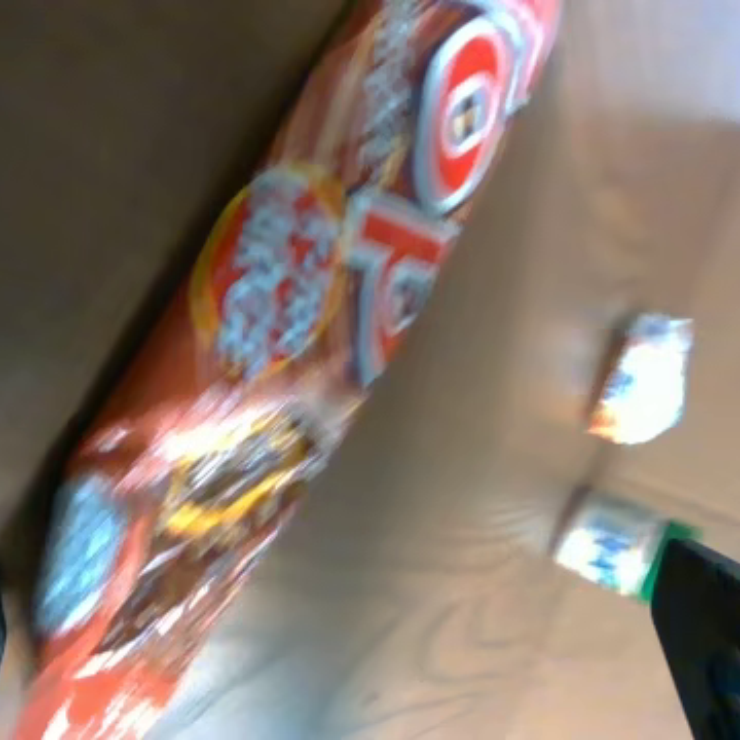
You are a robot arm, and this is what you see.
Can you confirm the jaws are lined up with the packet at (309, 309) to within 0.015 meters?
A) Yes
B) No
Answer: B
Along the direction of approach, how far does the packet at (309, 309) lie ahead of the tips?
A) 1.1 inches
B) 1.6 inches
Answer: A
